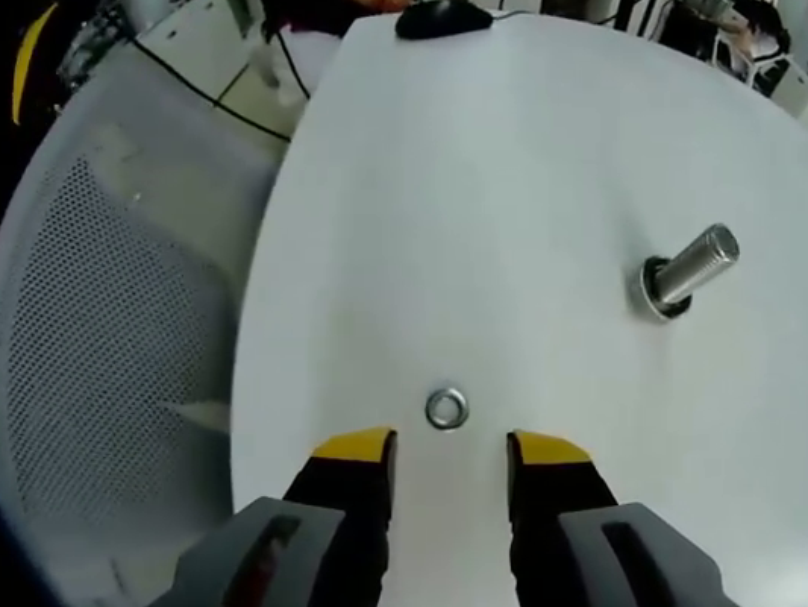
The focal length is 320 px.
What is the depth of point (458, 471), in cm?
12.4
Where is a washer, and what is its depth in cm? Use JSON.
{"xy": [444, 408], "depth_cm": 13.4}
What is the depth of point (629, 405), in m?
0.128
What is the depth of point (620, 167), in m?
0.179
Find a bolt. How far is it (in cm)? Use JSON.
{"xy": [684, 272], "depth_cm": 10.9}
